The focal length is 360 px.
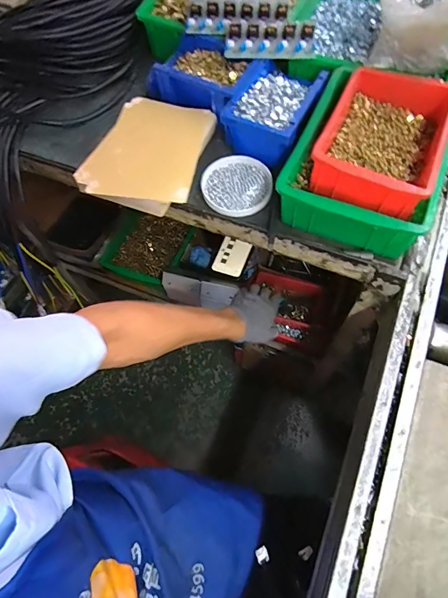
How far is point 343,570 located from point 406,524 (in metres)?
0.076

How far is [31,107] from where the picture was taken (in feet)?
1.876

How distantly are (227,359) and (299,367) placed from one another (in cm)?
23.7

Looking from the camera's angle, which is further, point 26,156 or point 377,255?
point 26,156

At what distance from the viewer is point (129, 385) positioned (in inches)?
46.24

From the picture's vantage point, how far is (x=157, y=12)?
0.595 m

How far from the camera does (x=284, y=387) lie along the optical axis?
1.067 metres

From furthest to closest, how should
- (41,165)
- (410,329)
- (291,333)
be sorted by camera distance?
(291,333) → (41,165) → (410,329)

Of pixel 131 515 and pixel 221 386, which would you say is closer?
pixel 131 515

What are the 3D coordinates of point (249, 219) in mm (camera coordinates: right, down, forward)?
(35, -110, 501)

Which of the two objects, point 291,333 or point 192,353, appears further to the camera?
point 192,353

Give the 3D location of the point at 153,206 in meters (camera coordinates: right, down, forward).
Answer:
(-0.094, -0.123, 0.480)

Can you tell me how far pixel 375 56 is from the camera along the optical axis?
1.635 ft

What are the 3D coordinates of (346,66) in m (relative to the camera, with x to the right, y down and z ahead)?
(0.171, -0.325, 0.505)

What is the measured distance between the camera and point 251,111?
0.486 meters

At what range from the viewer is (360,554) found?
0.351 metres

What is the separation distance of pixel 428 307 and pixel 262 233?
0.226 m

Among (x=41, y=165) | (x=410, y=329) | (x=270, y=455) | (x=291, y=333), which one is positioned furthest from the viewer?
(x=270, y=455)

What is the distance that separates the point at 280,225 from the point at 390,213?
13.5cm

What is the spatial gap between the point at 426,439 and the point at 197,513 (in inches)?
12.38

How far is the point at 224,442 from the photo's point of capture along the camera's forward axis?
1063 mm

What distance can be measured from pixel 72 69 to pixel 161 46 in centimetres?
15.6

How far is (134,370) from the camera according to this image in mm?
1199
